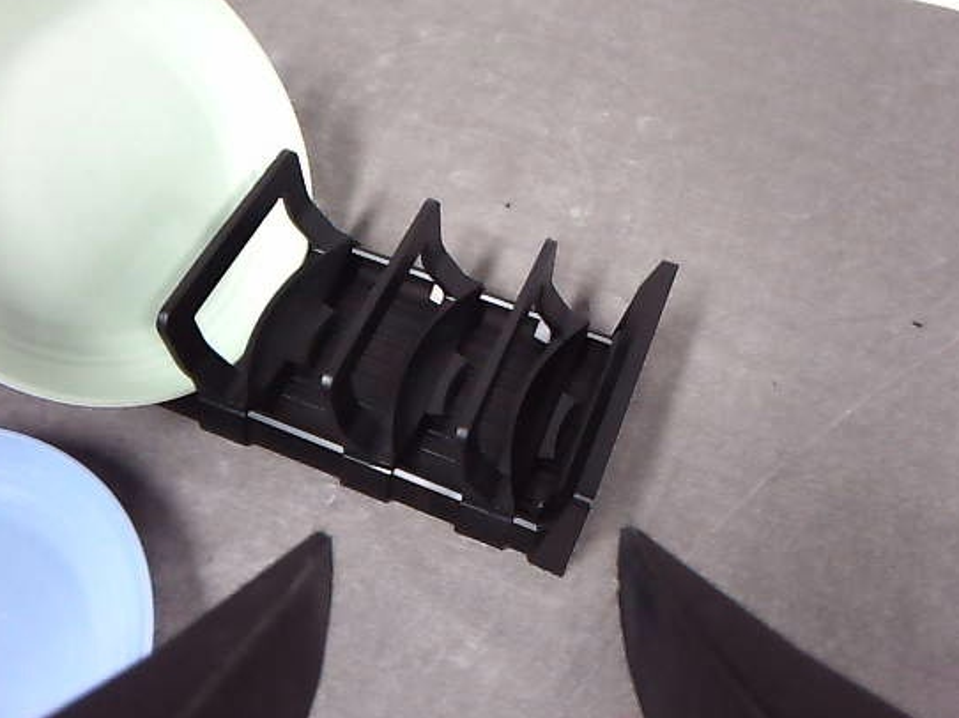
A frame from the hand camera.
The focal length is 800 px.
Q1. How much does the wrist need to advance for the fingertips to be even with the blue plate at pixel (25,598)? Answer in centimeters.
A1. The blue plate at pixel (25,598): 16 cm.

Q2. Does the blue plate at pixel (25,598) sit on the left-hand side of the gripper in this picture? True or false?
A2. True

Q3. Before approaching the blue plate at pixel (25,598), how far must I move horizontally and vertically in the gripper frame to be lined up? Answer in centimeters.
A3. Shift 18 cm left and 13 cm down.

